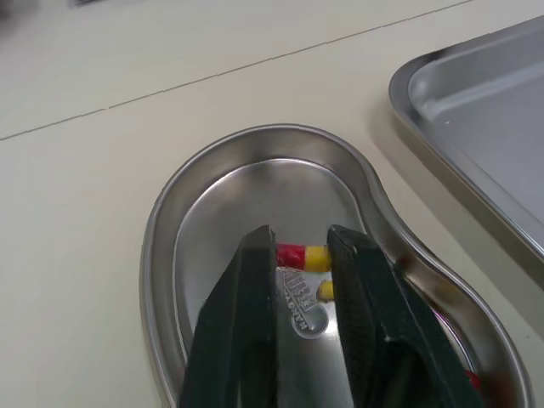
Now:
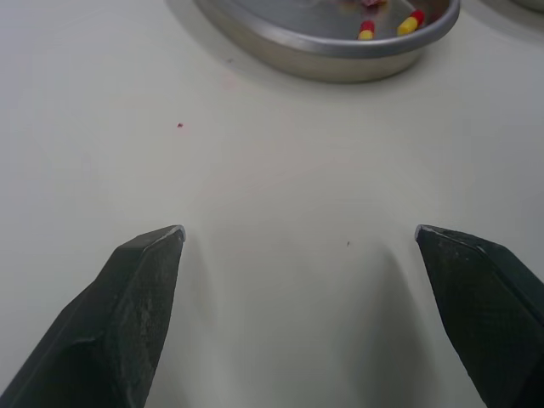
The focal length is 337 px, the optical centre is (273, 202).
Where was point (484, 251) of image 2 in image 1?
on the gripper
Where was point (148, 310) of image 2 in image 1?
on the gripper
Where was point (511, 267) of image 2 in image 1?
on the gripper
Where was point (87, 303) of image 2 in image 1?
on the gripper
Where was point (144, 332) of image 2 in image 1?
on the gripper
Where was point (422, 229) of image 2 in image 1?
on the gripper
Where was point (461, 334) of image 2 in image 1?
on the gripper
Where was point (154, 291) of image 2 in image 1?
on the gripper
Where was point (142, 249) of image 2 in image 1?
on the gripper
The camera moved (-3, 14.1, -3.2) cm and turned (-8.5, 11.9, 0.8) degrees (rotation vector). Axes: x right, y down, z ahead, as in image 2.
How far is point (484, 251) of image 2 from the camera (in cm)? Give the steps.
Same point in image 1: it moves with the camera, so can't triangulate
Estimated depth: about 7.2 cm
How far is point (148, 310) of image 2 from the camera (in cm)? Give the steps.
Same point in image 1: it moves with the camera, so can't triangulate
Estimated depth: about 7.2 cm
